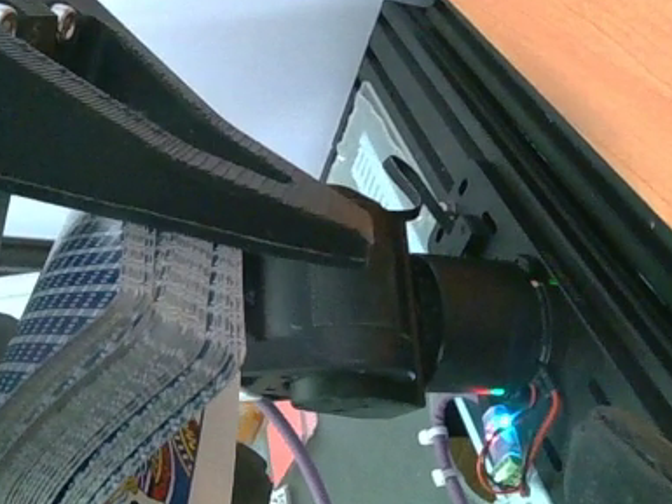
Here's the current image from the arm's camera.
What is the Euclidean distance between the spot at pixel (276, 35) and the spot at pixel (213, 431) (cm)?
45.0

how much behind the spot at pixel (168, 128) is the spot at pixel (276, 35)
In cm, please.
40.2

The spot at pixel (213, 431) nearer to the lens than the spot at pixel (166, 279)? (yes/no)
No

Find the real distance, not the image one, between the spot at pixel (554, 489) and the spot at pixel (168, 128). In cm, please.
8.2

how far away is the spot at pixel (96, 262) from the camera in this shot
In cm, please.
8.2

